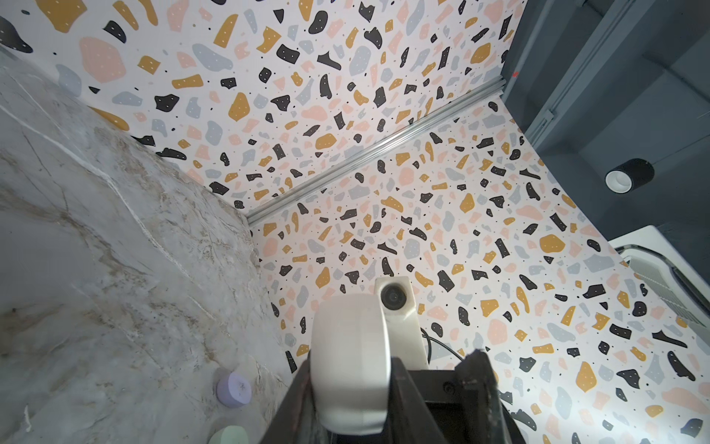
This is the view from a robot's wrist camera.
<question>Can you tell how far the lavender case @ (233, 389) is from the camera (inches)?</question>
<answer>15.1 inches</answer>
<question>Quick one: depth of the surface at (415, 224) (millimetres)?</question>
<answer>778 millimetres</answer>
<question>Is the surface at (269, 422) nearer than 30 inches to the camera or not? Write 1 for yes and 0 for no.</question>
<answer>1</answer>
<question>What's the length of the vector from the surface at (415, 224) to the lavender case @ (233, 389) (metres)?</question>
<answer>0.605 metres</answer>
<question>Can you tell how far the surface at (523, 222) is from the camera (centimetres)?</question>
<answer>74.6 centimetres</answer>
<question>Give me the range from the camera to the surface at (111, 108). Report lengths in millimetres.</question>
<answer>432 millimetres</answer>
